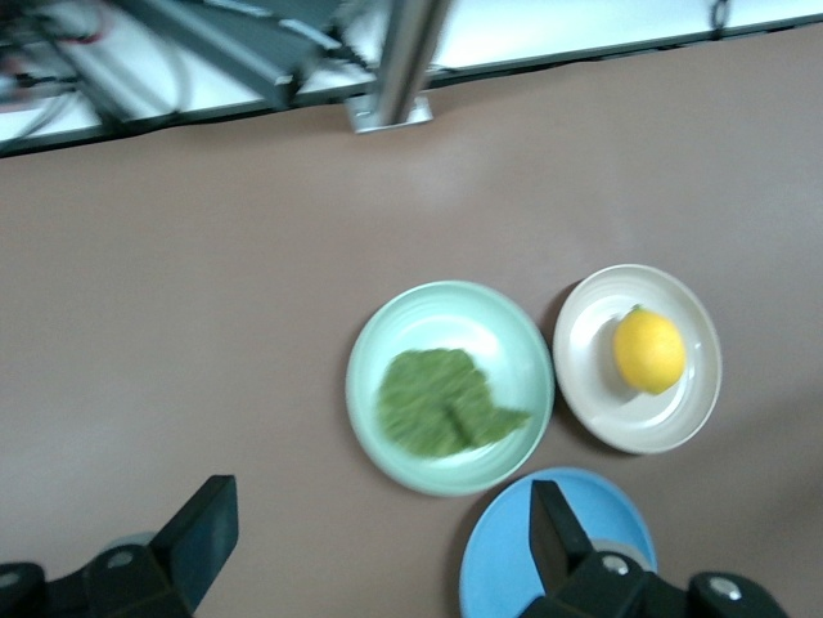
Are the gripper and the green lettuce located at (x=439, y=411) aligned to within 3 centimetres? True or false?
False
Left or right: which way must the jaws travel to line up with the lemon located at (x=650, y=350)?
Right
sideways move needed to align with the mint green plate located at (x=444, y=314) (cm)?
Right by 3.9 centimetres
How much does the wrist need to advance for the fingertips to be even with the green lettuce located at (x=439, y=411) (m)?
0.308 metres
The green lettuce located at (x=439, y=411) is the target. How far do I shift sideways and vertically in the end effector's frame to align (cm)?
Right by 3.2 centimetres, down by 5.7 centimetres
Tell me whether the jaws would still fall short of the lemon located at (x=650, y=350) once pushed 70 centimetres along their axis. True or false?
False
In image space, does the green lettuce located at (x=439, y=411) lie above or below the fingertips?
Above
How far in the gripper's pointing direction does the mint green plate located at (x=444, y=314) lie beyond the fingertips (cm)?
34.9 centimetres
